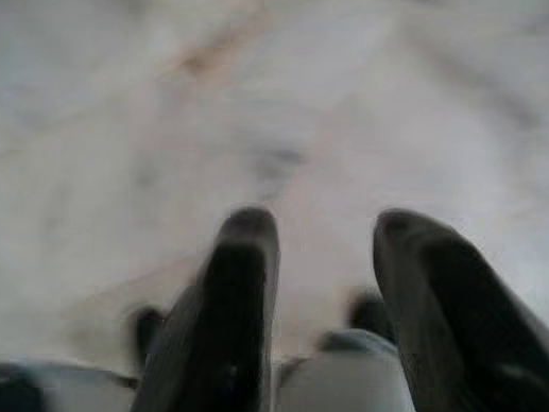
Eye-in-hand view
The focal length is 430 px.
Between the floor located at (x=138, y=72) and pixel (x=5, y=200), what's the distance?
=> 13.5in
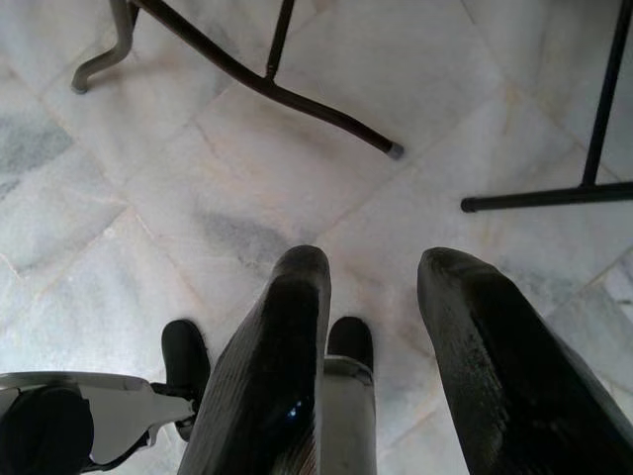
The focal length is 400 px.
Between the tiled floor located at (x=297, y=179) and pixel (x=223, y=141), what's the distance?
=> 6.2in
